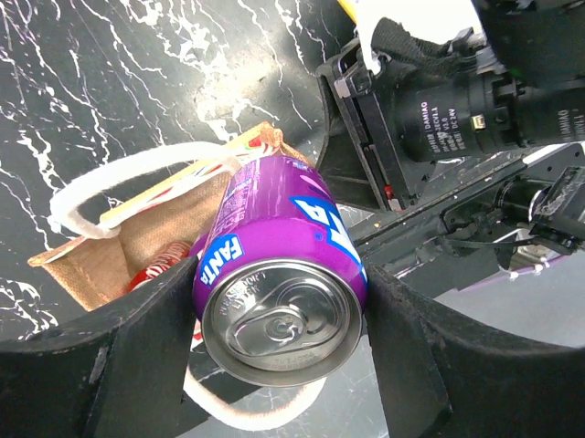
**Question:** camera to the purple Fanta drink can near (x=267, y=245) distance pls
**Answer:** Around 4 inches.

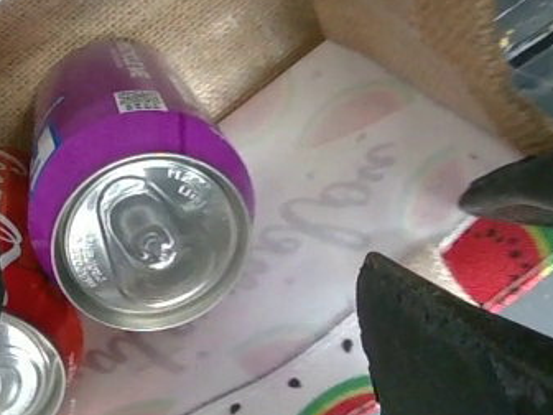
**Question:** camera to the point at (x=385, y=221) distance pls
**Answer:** Around 8 inches.

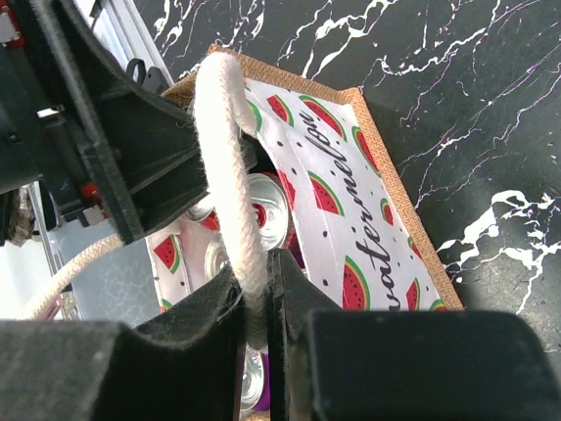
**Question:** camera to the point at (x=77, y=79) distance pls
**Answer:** Around 5 inches.

